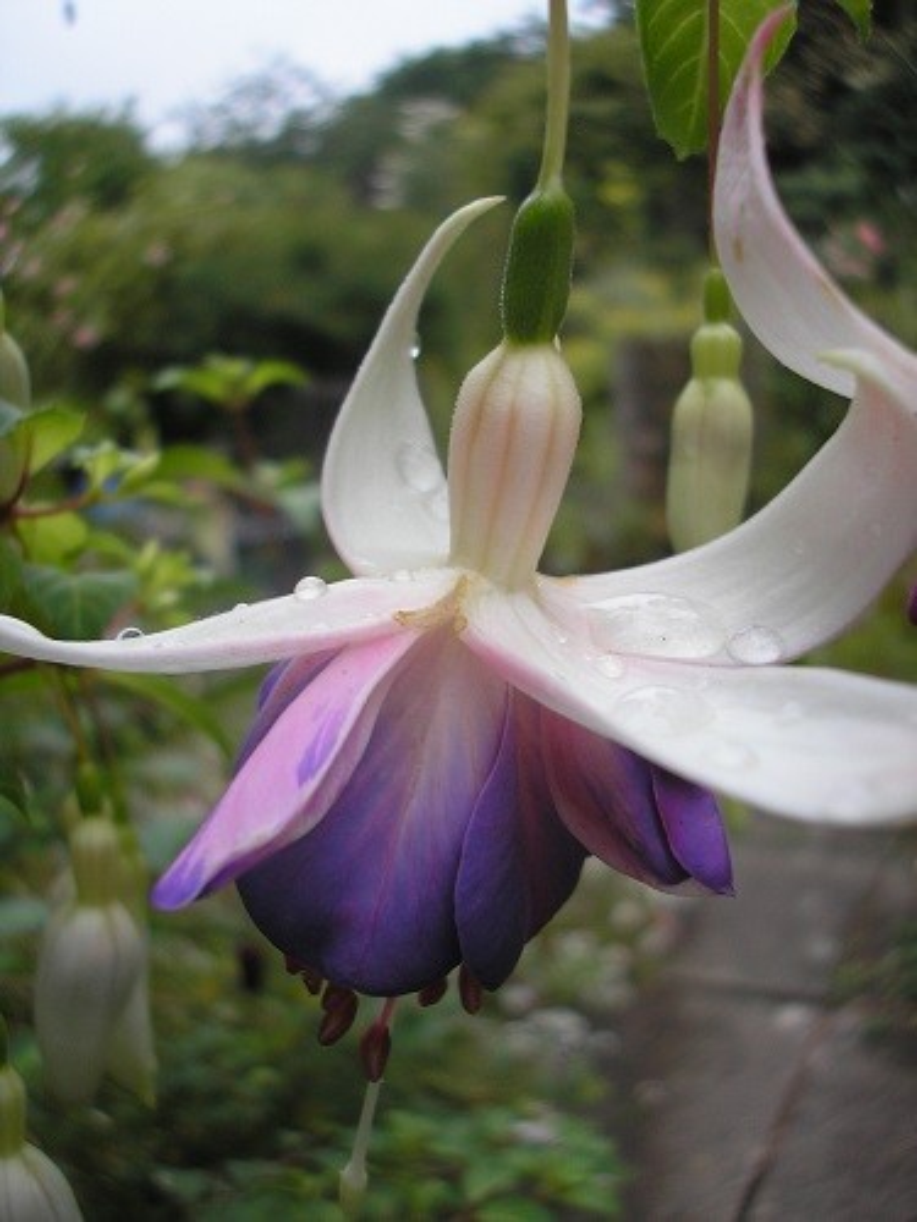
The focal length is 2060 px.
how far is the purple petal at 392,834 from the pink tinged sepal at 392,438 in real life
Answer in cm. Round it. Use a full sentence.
As the crow flies, the pink tinged sepal at 392,438 to the purple petal at 392,834 is 4 cm.
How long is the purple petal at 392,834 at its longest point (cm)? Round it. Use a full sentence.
A ruler laid along the purple petal at 392,834 would read about 3 cm.
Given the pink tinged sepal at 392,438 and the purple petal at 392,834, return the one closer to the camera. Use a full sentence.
When the pink tinged sepal at 392,438 and the purple petal at 392,834 are compared by distance to the camera, the closer is the purple petal.
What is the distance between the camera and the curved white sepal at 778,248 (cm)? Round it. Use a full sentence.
From the viewpoint of this photo, the curved white sepal at 778,248 is 15 cm away.
